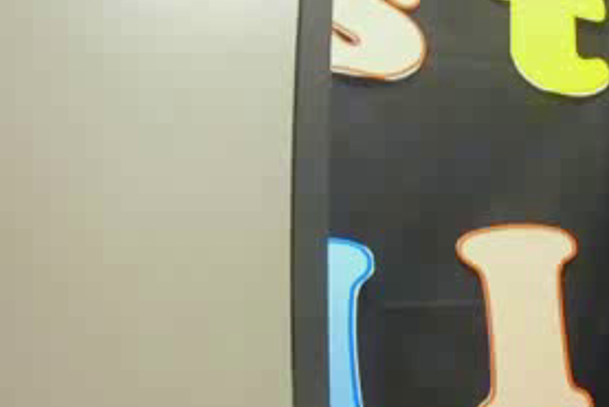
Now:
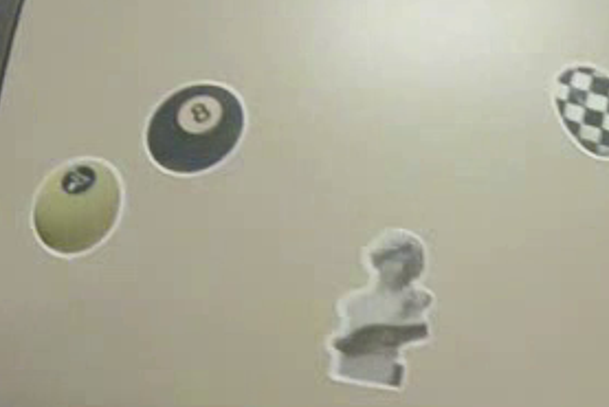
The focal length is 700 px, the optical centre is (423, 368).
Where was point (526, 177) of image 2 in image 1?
[44, 13]
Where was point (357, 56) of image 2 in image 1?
out of view
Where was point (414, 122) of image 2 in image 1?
out of view
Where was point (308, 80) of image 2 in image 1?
out of view
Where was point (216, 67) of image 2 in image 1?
out of view
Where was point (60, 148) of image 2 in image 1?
out of view
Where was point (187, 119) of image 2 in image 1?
out of view
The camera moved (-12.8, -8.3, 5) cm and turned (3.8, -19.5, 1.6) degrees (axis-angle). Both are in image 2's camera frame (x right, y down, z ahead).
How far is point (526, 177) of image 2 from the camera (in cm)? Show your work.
Match in image 1: (44, 13)
Lens distortion: too large to triangulate
Depth ≈ 26.5 cm
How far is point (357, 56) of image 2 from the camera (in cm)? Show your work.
Match in image 1: out of view, so can't triangulate
Depth ≈ 26.7 cm
